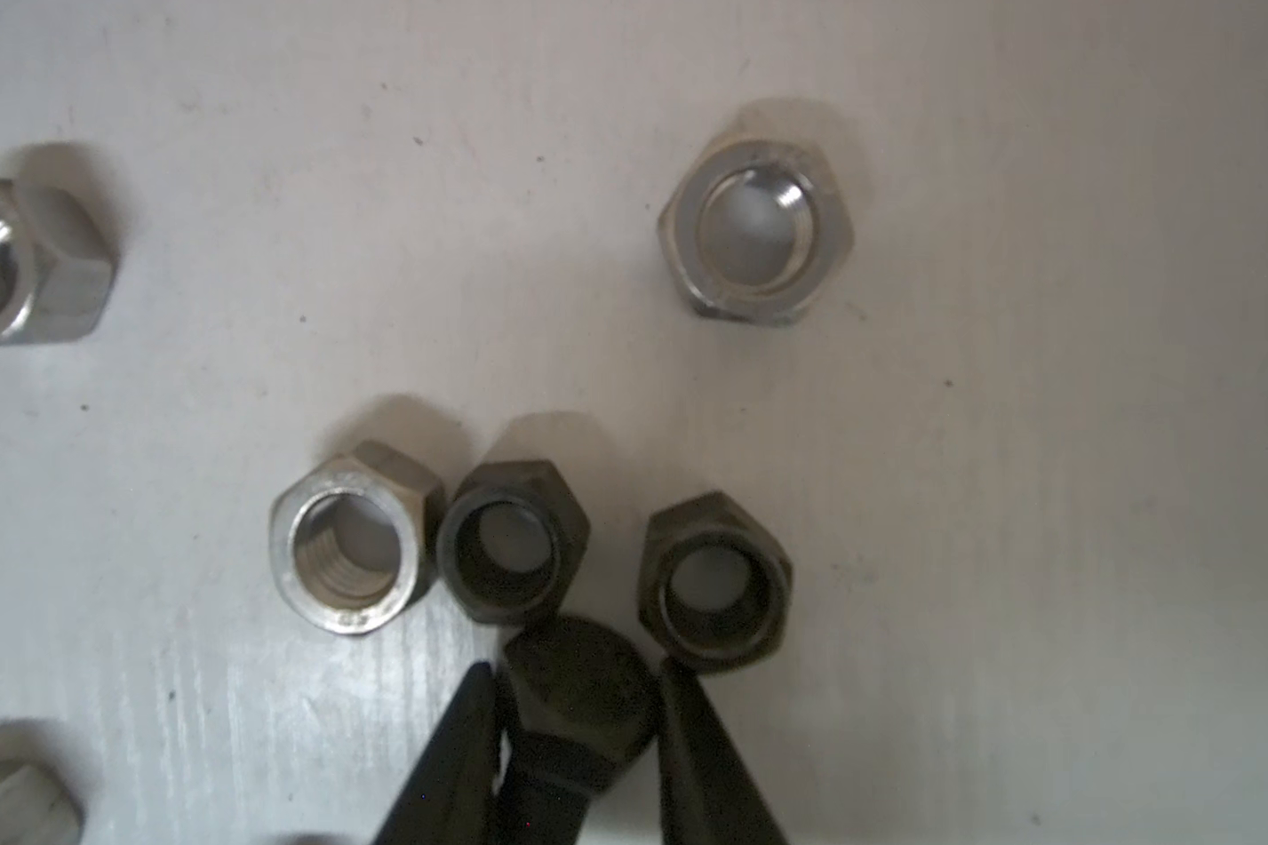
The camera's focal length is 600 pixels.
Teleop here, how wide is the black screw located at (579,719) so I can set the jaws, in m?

Maybe 0.018 m.

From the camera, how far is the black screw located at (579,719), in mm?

It's about 78 mm away.

